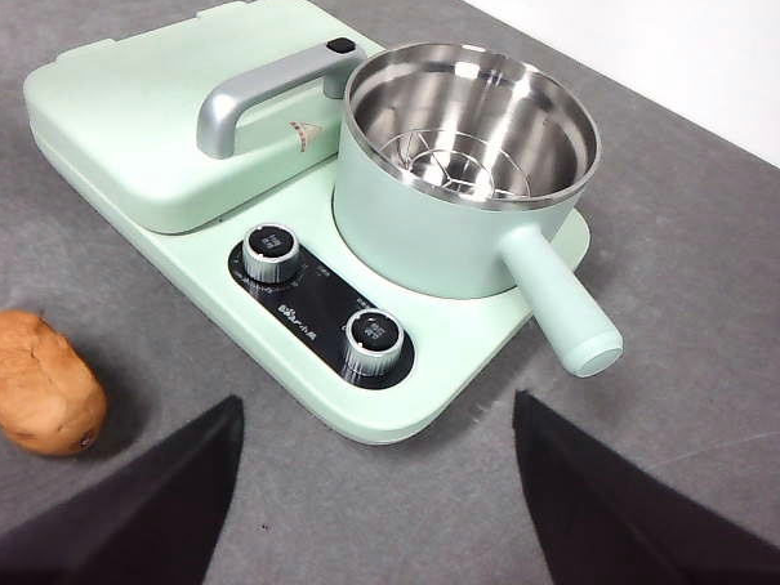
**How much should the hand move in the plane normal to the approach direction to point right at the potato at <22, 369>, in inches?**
7.3 inches left; 3.3 inches down.

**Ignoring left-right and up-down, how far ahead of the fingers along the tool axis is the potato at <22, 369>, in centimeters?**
16.1 centimeters.

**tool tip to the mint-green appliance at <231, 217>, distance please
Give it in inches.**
11.1 inches.

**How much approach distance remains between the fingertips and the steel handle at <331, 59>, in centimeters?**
31.2 centimeters.

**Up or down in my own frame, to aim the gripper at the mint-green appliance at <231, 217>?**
Down.

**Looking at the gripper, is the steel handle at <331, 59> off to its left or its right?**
Left.

